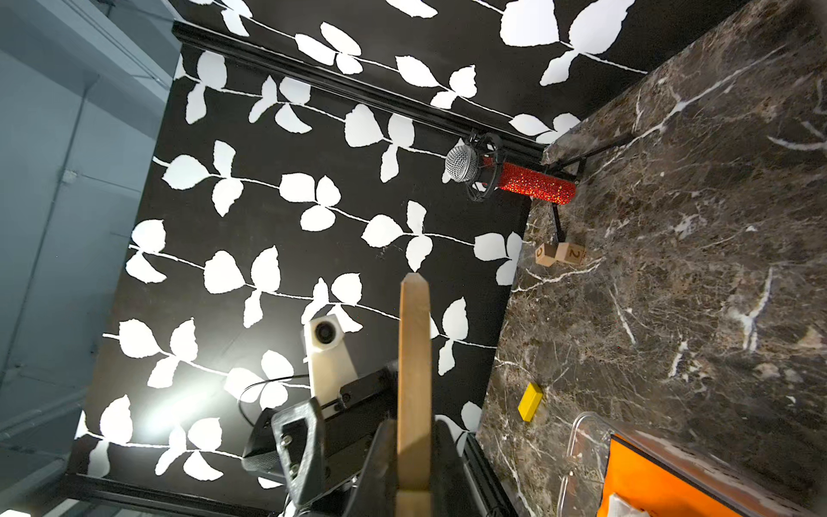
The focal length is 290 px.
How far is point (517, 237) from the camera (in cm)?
78.2
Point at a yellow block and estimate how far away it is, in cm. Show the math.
Position in the image: (532, 395)
Endpoints: (522, 418), (537, 386)
Span in pixels = √((537 - 522)² + (418 - 386)²) = 35 px
Physical span ≈ 6.4 cm
Distance from the camera = focal length × physical span / span in pixels = 290 × 6.4 / 35 = 53.0 cm
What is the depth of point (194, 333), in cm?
70.5
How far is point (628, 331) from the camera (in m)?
0.38
